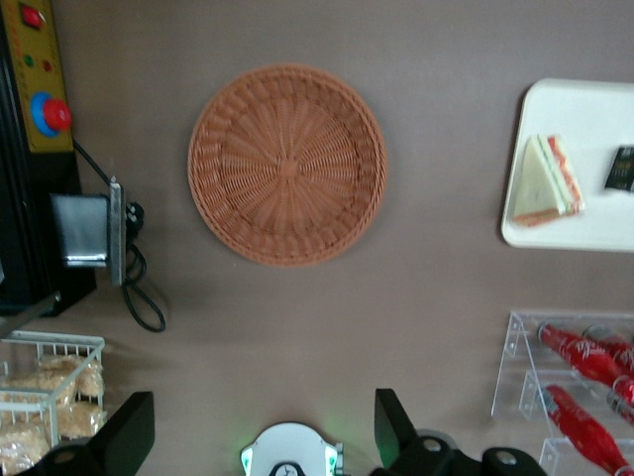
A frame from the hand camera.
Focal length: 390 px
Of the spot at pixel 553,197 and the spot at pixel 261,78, the spot at pixel 261,78 is lower.
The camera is 63.0 cm above the table.
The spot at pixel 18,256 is 14.4 cm above the table.
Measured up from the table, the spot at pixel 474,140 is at 0.0 cm.
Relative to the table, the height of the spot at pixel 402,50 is 0.0 cm.
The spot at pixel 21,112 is 11.5 cm above the table.
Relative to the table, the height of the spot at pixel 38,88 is 7.1 cm.
